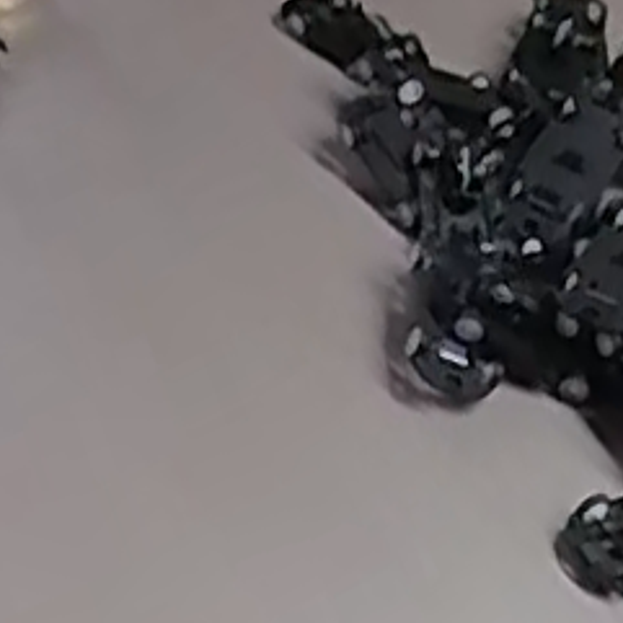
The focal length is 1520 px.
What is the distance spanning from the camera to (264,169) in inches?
20.86

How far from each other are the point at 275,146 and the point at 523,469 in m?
0.155

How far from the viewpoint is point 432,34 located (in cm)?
64.5

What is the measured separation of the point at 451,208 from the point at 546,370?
0.077 meters

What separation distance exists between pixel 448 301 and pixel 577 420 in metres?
0.054

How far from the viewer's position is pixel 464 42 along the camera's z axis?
644 mm

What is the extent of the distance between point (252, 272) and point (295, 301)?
17mm

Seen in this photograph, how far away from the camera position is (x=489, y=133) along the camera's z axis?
55.9 cm

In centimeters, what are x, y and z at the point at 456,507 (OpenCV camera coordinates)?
(4.2, 5.7, 44.2)

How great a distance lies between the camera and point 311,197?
1.733 ft

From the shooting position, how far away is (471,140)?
0.548m

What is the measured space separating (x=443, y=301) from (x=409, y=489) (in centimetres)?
6.3

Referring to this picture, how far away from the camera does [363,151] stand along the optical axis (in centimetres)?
54.1

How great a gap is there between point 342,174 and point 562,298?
0.105m

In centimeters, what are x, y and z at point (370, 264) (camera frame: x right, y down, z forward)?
(2.0, -1.5, 50.8)

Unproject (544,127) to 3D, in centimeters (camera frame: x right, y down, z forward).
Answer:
(8.2, -6.5, 54.5)

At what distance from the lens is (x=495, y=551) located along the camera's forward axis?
0.430 meters

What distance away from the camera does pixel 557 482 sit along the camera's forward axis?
45.0 cm
